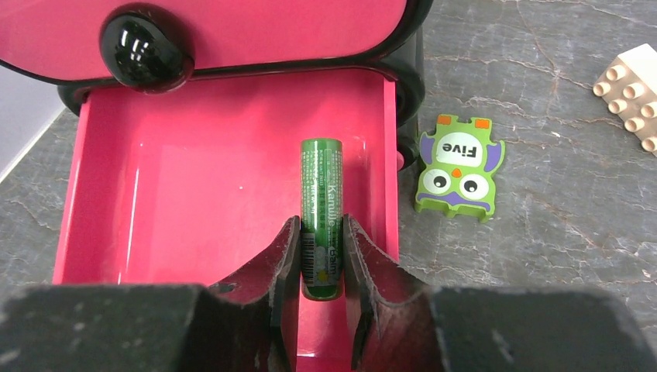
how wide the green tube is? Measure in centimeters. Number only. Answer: 1.7
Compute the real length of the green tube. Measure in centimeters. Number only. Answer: 6.7
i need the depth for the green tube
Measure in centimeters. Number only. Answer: 14.3
